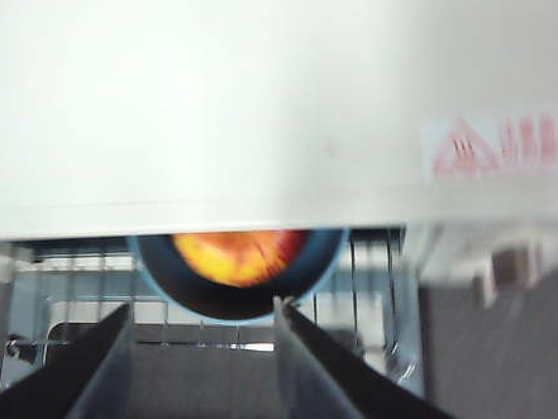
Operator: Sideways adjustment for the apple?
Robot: Right by 1.5 cm
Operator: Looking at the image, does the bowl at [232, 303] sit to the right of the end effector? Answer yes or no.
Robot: Yes
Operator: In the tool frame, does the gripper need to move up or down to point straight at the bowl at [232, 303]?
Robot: Down
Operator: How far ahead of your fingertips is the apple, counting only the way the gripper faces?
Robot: About 14.3 cm
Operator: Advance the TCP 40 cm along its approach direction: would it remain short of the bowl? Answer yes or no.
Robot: No
